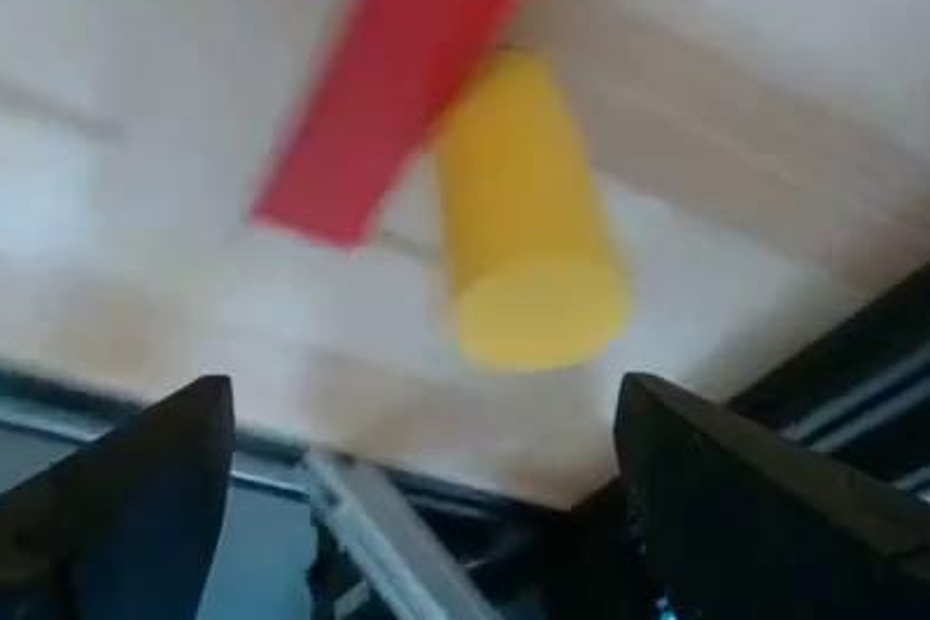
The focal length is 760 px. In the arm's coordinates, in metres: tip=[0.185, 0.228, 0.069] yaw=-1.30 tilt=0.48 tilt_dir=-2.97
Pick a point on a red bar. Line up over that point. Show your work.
Red bar: at (418, 31)
Spot straight below the gripper: (427, 149)
Gap right in the picture: about -0.003 m
Gap up in the picture: about 0.019 m
Picture right, in the arm's axes = (cos(yaw), sin(yaw)) = (cos(-1.30), sin(-1.30)) = (0.267, -0.964)
Picture up, in the arm's axes = (-sin(yaw), cos(yaw)) = (0.964, 0.267)
Move = gap right * picture right + gap up * picture up = -0.003 * (0.267, -0.964) + 0.019 * (0.964, 0.267) = (0.018, 0.008) m
Goal = tip + move = (0.185, 0.228) + (0.018, 0.008) = (0.203, 0.236) m
Distance to move = sqrt(0.018^2 + 0.008^2) = 0.01970 m
Lined up already (within 0.02 m)? 0.01970 < 0.02, so yes
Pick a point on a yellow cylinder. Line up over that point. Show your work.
Yellow cylinder: at (534, 241)
Spot straight below the gripper: (427, 149)
Gap right in the picture: about 0.017 m
Gap up in the picture: about 0.005 m, after correcting for the viewing angle (in raw pixels, the point is below the landing spot)
Picture right, in the arm's axes = (cos(yaw), sin(yaw)) = (cos(-1.30), sin(-1.30)) = (0.267, -0.964)
Picture up, in the arm's axes = (-sin(yaw), cos(yaw)) = (0.964, 0.267)
Move = gap right * picture right + gap up * picture up = 0.017 * (0.267, -0.964) + 0.005 * (0.964, 0.267) = (0.009, -0.015) m
Goal = tip + move = (0.185, 0.228) + (0.009, -0.015) = (0.194, 0.213) m
Distance to move = sqrt(0.009^2 + (-0.015)^2) = 0.017 m
Lined up already (within 0.02 m)? 0.017 < 0.02, so yes
